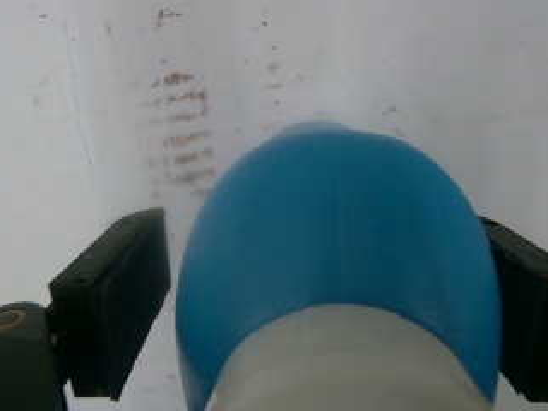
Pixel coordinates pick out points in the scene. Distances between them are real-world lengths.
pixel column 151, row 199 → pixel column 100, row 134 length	4.4cm.
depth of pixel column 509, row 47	17.9cm.
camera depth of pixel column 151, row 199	20.2cm.
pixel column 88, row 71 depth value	18.9cm.
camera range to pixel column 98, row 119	19.6cm.
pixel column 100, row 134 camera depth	19.7cm.
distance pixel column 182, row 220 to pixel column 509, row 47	18.5cm.
